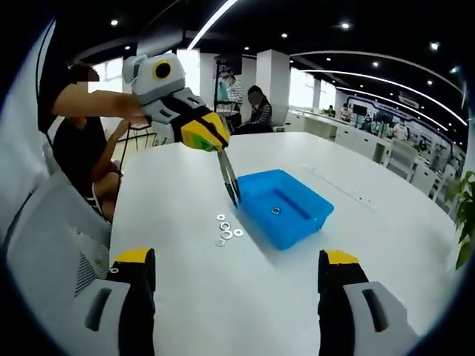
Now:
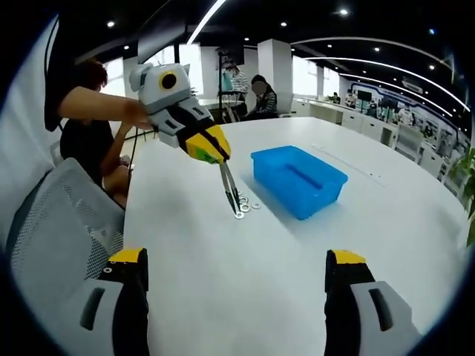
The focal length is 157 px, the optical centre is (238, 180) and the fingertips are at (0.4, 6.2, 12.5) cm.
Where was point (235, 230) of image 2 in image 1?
[216, 257]
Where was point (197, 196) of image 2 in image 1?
[185, 211]
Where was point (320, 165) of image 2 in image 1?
[307, 193]
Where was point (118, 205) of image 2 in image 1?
[104, 219]
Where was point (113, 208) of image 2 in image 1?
[99, 223]
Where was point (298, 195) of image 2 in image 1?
[281, 224]
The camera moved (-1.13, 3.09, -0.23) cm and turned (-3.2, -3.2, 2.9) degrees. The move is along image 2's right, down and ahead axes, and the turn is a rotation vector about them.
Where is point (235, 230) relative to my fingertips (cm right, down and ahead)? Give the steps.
In image 1: (216, 257)
Lens distortion: too large to triangulate
Depth ~ 21.8 cm
Right of the camera ~ -0.4 cm
Down from the camera ~ 7.1 cm
From the fingertips = (right, down, depth) - fingertips = (-0.4, 7.1, 21.8) - (0.4, 6.2, 12.5) = (-0.8, 0.9, 9.3) cm
Between the fingers? no
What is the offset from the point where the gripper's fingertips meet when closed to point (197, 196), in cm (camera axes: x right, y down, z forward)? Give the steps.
In image 1: (185, 211)
Lens distortion: too large to triangulate
Depth ~ 28.7 cm
Right of the camera = (x - centre x) * depth / focal length = (197 - 238) * 28.7 / 157 = -7.5 cm
Down from the camera = (y - centre y) * depth / focal length = (196 - 180) * 28.7 / 157 = 2.9 cm
From the fingertips = (right, down, depth) - fingertips = (-7.5, 2.9, 28.7) - (0.4, 6.2, 12.5) = (-7.9, -3.3, 16.2) cm
Between the fingers? no
